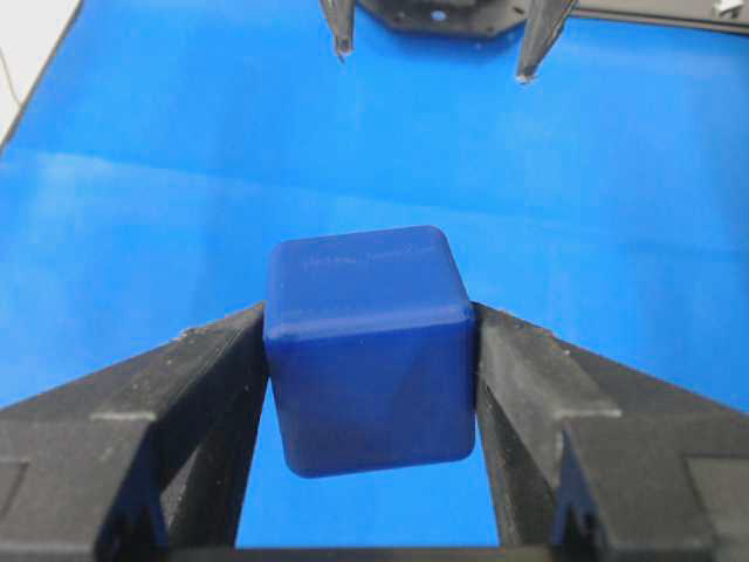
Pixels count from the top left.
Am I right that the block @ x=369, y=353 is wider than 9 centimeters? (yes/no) No
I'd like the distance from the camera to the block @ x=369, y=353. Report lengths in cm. Around 13.3 centimeters
